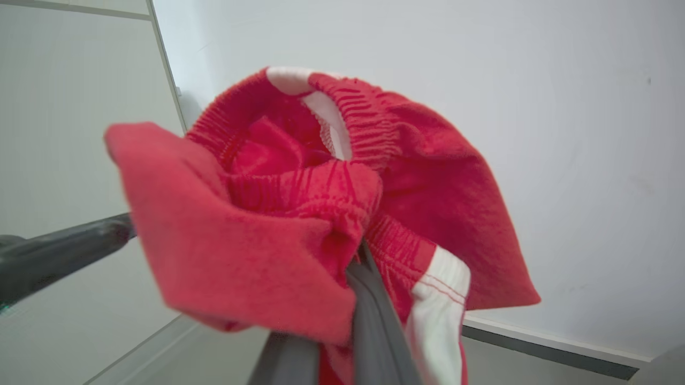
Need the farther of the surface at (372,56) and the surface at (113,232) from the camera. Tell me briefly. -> The surface at (372,56) is further.
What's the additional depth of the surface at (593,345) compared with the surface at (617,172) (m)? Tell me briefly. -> The gap is 0.115 m.
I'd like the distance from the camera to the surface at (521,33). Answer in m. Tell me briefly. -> Roughly 0.405 m.
